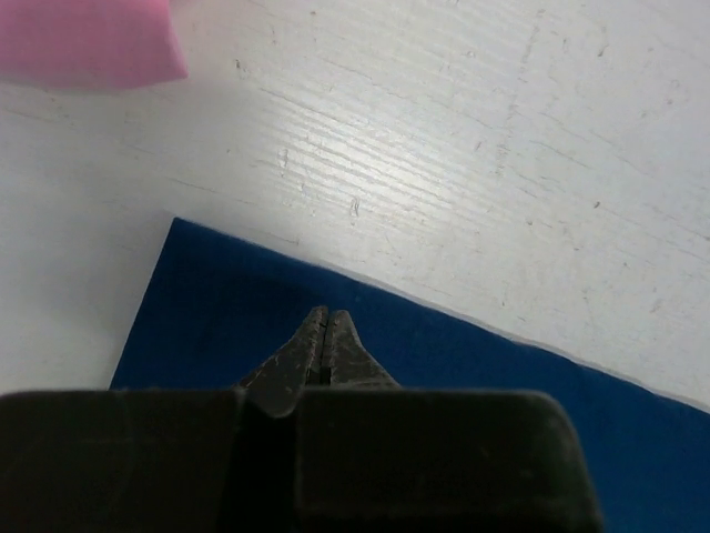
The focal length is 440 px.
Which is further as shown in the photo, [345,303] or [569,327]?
[569,327]

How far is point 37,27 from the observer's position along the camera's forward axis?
10.5 centimetres

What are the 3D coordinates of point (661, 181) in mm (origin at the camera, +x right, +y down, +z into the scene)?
(146, -41, 199)

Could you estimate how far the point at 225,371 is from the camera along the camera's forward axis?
0.571 ft

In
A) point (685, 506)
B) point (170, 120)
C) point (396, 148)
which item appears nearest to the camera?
point (170, 120)

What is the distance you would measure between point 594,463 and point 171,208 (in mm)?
244

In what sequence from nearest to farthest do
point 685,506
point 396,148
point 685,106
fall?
point 396,148, point 685,106, point 685,506

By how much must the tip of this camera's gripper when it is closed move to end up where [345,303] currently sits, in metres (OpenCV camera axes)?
(0.005, -0.003, 0.027)

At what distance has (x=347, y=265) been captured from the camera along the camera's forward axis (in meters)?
0.175

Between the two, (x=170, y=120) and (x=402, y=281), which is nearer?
(x=170, y=120)

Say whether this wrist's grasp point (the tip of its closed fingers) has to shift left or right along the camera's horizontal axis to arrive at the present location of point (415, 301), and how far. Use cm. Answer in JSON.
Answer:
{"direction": "right", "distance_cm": 3.5}

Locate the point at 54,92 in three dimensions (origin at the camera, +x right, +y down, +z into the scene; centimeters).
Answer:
(-9.3, -5.7, 13.7)

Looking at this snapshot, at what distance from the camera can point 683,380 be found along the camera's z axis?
23.6 cm

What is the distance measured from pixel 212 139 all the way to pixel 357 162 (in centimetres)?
5.3

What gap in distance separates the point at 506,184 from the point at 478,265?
0.036m

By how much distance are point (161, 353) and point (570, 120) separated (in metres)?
0.190

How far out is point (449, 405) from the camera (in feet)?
0.111

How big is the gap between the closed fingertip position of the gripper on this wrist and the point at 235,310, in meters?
0.042

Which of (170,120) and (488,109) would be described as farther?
(488,109)

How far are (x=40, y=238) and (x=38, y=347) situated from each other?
4.0cm

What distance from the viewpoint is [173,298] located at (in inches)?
6.37

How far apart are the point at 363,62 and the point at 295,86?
0.086 ft

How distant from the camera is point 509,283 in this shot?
194 mm

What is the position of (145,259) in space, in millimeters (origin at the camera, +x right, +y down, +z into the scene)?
(-73, -4, 157)

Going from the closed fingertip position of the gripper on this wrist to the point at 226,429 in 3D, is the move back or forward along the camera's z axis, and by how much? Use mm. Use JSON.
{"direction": "back", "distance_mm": 111}

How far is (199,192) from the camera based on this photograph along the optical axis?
0.509 feet

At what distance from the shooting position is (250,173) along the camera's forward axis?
15.7 cm
